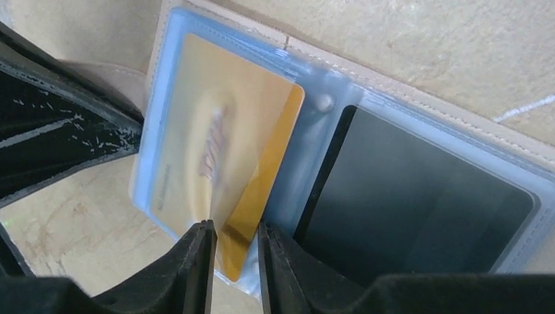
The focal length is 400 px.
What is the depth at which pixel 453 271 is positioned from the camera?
0.408 feet

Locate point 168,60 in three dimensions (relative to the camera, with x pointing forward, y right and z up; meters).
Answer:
(0.158, -0.045, 0.039)

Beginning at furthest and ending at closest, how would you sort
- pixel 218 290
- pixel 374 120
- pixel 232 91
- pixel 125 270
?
pixel 125 270 > pixel 218 290 > pixel 232 91 > pixel 374 120

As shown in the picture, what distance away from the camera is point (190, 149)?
0.16m

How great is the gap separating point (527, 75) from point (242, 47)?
0.09m

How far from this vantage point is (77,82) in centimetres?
14.8

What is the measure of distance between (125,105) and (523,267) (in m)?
0.15

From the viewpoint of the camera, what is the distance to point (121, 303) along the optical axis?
7.0 cm

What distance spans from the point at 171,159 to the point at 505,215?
0.400ft

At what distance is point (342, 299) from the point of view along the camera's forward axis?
0.08 metres

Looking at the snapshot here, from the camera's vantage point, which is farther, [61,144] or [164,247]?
[164,247]

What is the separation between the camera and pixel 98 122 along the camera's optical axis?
155mm

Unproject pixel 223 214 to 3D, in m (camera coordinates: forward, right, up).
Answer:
(0.160, -0.022, -0.023)

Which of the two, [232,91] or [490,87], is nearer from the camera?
[490,87]

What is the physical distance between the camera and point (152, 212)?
0.19 m

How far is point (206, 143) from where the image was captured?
0.516 ft

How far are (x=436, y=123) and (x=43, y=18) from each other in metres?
0.21

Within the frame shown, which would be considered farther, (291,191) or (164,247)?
(164,247)

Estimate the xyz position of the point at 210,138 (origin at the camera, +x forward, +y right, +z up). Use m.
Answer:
(0.156, -0.027, 0.007)

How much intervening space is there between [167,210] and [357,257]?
8.9cm

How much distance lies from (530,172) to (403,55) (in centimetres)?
4.6

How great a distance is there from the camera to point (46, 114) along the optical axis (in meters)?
0.14

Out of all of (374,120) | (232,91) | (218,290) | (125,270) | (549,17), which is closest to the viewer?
(549,17)
